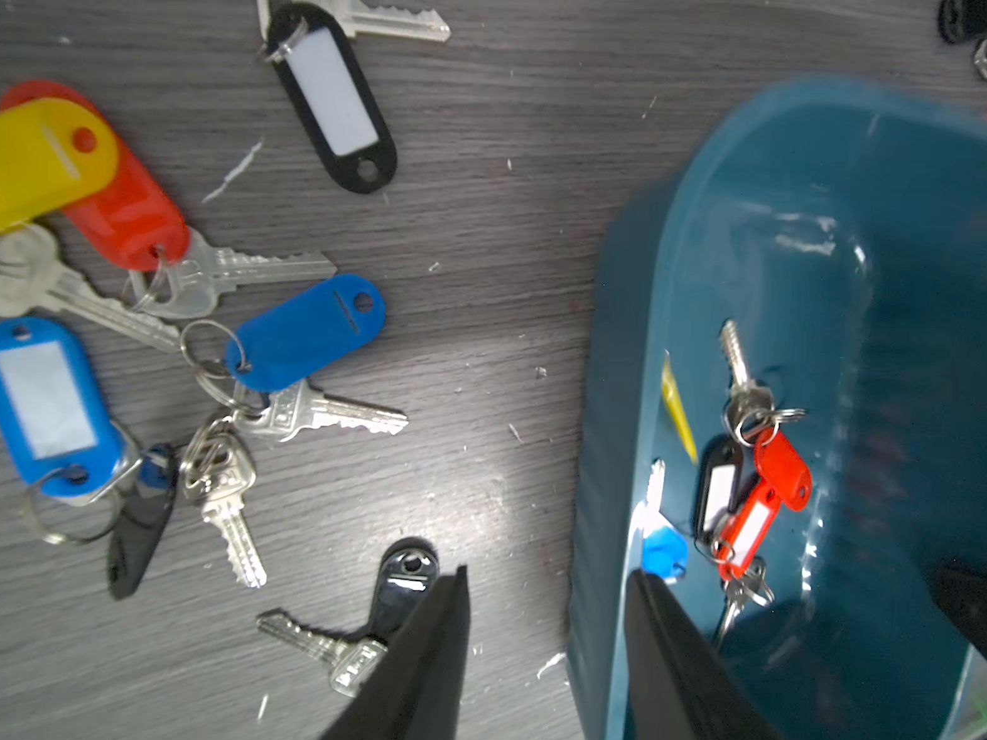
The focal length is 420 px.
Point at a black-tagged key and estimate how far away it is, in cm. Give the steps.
Position in the image: (309, 51)
Opposite edges: (297, 114), (364, 78)
Span in the image = sqrt((364 - 297)^2 + (114 - 78)^2) = 76 px
True span: about 2.2 cm
Depth = focal length * true span / span in the image = 420 * 2.2 / 76 = 12.2 cm
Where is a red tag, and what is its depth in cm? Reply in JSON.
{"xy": [133, 223], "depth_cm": 11.4}
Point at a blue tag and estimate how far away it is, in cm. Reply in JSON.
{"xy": [317, 327], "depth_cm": 13.4}
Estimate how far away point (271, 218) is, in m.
0.13
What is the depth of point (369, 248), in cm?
13.9
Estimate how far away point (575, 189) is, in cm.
15.6
